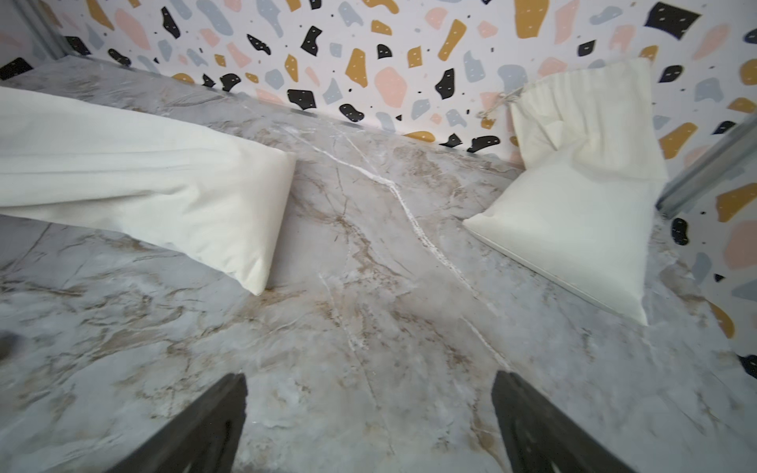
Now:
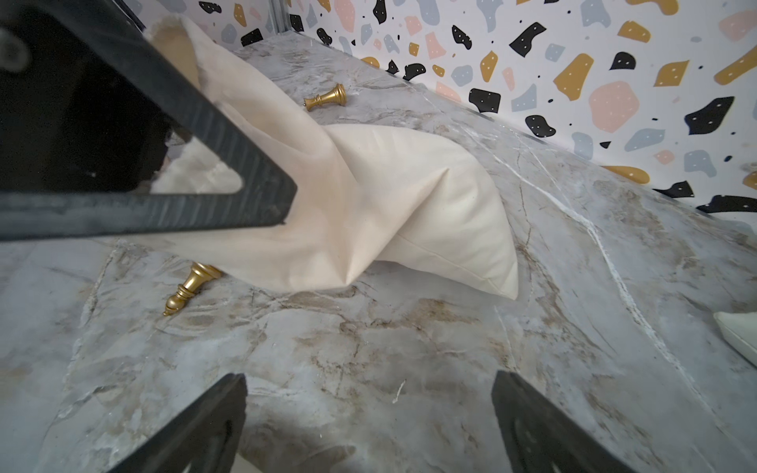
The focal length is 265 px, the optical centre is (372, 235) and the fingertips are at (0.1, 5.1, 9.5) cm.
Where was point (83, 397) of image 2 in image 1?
out of view
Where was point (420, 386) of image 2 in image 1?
[256, 367]
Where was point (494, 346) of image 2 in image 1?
[320, 306]
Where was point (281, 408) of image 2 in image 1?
[104, 457]
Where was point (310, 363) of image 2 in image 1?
[135, 399]
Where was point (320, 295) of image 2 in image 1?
[140, 329]
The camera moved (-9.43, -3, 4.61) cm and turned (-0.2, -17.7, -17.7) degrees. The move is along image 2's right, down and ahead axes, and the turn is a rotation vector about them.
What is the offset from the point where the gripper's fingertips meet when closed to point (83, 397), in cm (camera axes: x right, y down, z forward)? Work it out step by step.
In image 1: out of view, so can't triangulate
Estimated depth ≈ 20.2 cm
Right of the camera ≈ -22.1 cm
Down from the camera ≈ 11.6 cm
Offset = (right, down, depth) − fingertips = (-22.1, 11.6, 20.2) − (0.1, 5.1, 9.5) = (-22.2, 6.5, 10.7) cm
Would the fingertips close on that exact spot? no
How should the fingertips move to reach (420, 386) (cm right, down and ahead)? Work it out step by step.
In image 1: (256, 367)
Lens distortion: small
Corrected for the turn = (256, 367) rotated by (0.2, 17.7, 17.7) degrees = (313, 328)
Disparity in x = 313 − 420 = -107 px
Pixels from centre = 313 − 372 = -59 px
Depth = (focal length × move right − pixels from centre × move ahead) ÷ disparity = (265 × (-9.43) − (-59) × 4.61) ÷ (-107) = (-2498.95 − (-271.99)) ÷ (-107) = -2226.96 ÷ (-107) = 20.8 cm
Right of the camera ≈ 3.8 cm
Down from the camera ≈ 11.1 cm
Offset = (right, down, depth) − fingertips = (3.8, 11.1, 20.8) − (0.1, 5.1, 9.5) = (3.7, 6.0, 11.3) cm
Would the fingertips close on that exact spot? no
